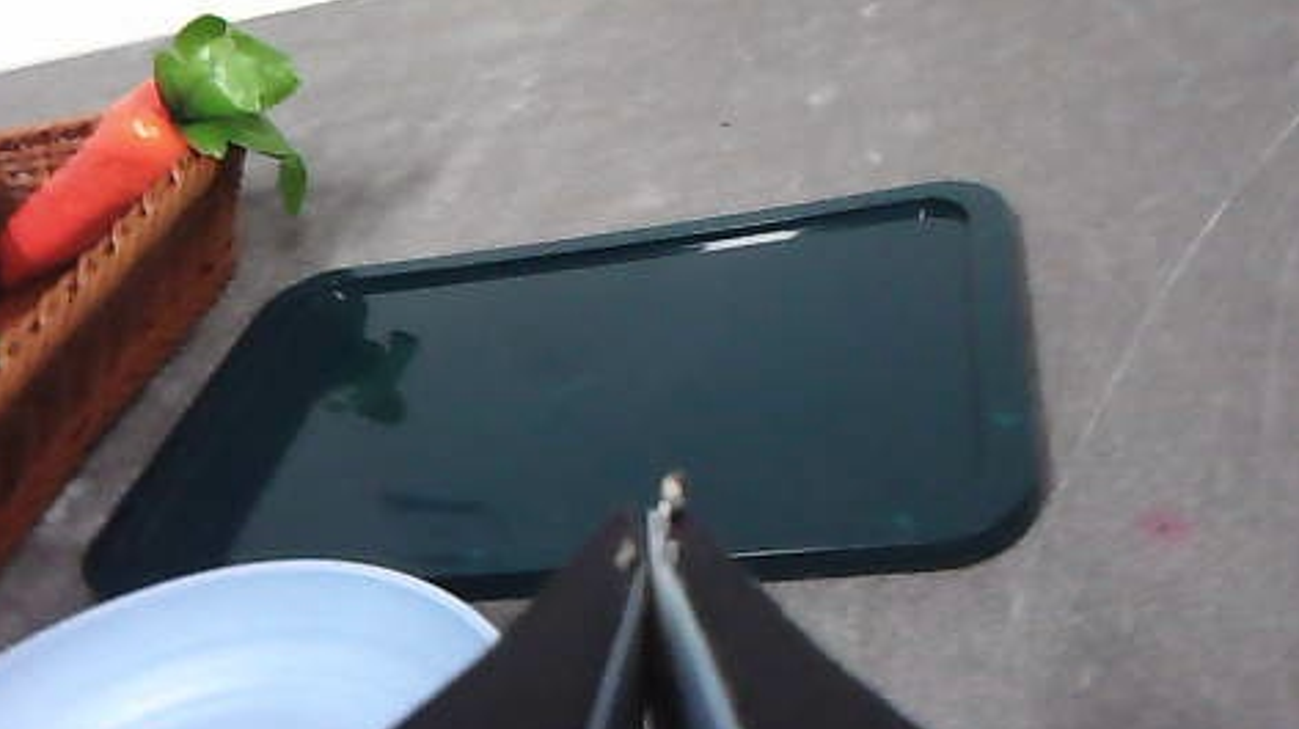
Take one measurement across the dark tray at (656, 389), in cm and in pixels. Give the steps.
Actual size: about 27.3 cm
Edge pixels: (138, 475), (1037, 364)
Size in the image = sqrt((1037 - 138)^2 + (475 - 364)^2) = 906 px
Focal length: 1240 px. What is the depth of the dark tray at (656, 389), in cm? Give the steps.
Distance from the camera = focal length * actual size / size in the image = 1240 * 27.3 / 906 = 37.4 cm
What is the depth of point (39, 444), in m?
0.39
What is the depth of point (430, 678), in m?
0.29
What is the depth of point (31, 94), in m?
0.81
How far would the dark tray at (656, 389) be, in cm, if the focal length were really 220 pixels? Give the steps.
Distance from the camera = focal length * actual size / size in the image = 220 * 27.3 / 906 = 6.6 cm
